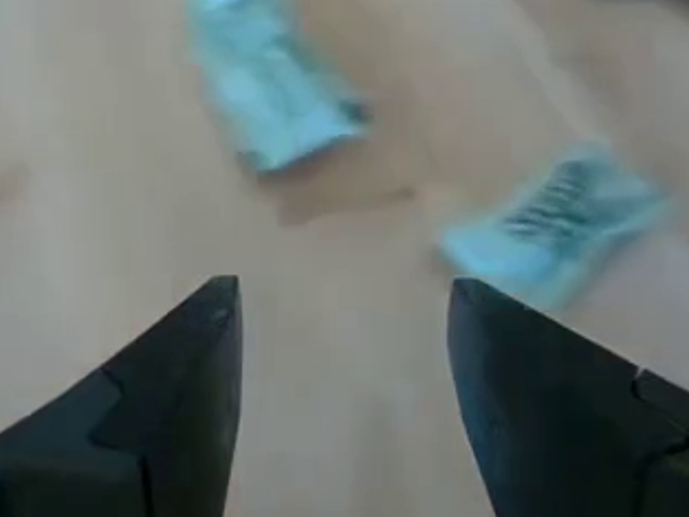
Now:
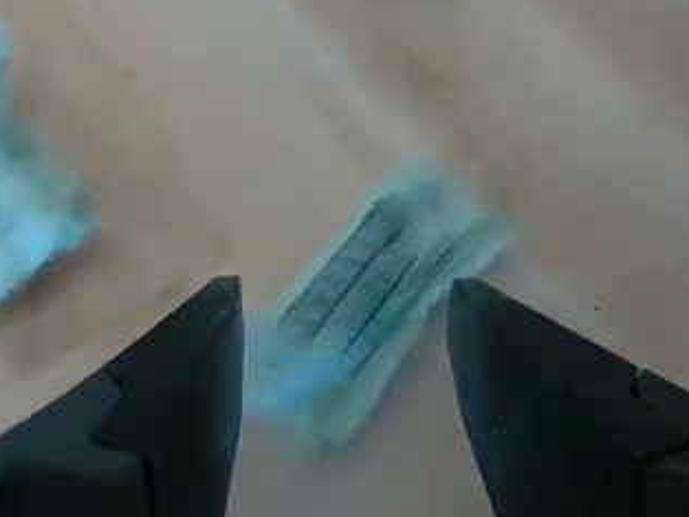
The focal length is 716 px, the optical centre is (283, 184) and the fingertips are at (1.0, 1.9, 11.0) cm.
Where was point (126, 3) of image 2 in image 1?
out of view
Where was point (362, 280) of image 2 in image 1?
[559, 212]
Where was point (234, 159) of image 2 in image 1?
[458, 106]
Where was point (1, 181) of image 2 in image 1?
[292, 79]
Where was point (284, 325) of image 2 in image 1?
[498, 228]
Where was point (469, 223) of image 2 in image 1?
[636, 193]
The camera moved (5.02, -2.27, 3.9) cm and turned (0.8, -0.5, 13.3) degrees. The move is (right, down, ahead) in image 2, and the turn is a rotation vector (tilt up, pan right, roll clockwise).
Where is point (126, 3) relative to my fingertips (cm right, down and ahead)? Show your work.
Match in image 1: out of view, so can't triangulate
Depth ≈ 16.6 cm
Right of the camera = (x - centre x) * depth / focal length = (126 - 283) * 16.6 / 716 = -3.6 cm
Down from the camera = (y - centre y) * depth / focal length = (3 - 184) * 16.6 / 716 = -4.2 cm
Offset = (right, down, depth) - fingertips = (-3.6, -4.2, 16.6) - (1.0, 1.9, 11.0) = (-4.6, -6.1, 5.6) cm
Is that point where the fingertips would close? no
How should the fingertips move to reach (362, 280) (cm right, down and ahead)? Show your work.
Match in image 1: (559, 212)
Lens distortion: small
Without the rotation = (559, 212) rotated by (-0.8, 0.5, -13.3) degrees = (566, 157)
Parallax in x = 566 - 362 = 204 px
Pixels from centre = 566 - 283 = 283 px
Depth = (focal length * move right - pixels from centre * move ahead) / parallax = (716 * 5.02 - 283 * 3.9) / 204 = (3594.32 - 1103.7) / 204 = 2490.62 / 204 = 12.2 cm
Right of the camera = (x - centre x) * depth / focal length = (362 - 283) * 12.2 / 716 = 1.3 cm
Down from the camera = (y - centre y) * depth / focal length = (280 - 184) * 12.2 / 716 = 1.6 cm
Offset = (right, down, depth) - fingertips = (1.3, 1.6, 12.2) - (1.0, 1.9, 11.0) = (0.3, -0.3, 1.2) cm
Is that point where the fingertips would close? maybe
